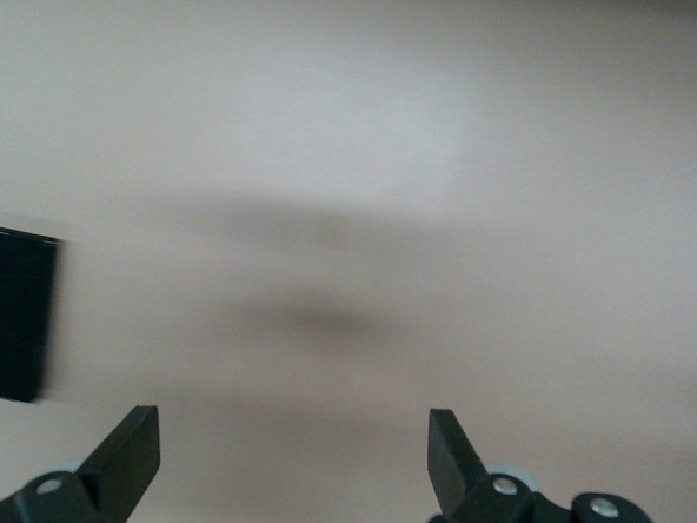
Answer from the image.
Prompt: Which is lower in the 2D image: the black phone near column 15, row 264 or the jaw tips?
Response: In the 2D image, the jaw tips appear lower than the black phone near column 15, row 264.

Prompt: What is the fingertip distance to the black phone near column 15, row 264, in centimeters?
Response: The gap is 36 centimeters.

